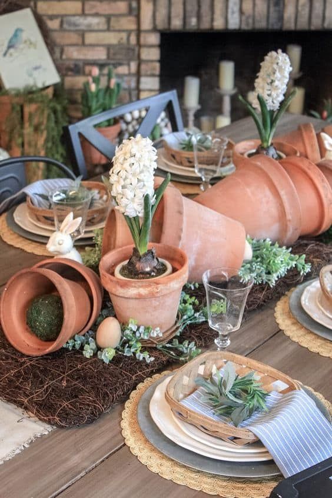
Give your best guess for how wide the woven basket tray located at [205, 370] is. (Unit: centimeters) About 22.7 centimeters.
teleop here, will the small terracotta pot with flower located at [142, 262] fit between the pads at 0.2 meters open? Yep.
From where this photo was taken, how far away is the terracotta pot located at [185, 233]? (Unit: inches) About 86.9 inches.
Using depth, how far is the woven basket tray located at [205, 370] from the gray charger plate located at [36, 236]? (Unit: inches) About 31.6 inches.
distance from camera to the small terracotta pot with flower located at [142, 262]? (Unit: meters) About 2.073 meters.
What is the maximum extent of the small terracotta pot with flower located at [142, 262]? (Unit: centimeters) About 36.5 centimeters.
